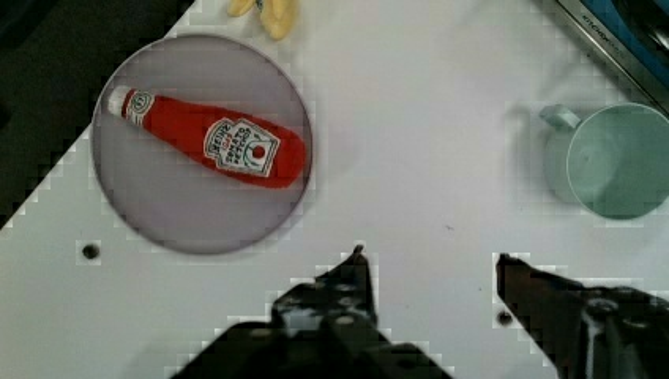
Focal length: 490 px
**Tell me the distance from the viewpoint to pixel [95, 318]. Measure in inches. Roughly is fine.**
22 in

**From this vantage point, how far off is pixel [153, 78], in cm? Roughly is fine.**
54 cm

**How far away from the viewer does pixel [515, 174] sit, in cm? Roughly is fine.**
57 cm

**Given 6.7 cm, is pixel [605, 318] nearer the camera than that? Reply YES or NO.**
NO

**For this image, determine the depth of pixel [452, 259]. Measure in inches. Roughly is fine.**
22 in

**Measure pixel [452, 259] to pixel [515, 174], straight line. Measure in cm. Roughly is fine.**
12 cm

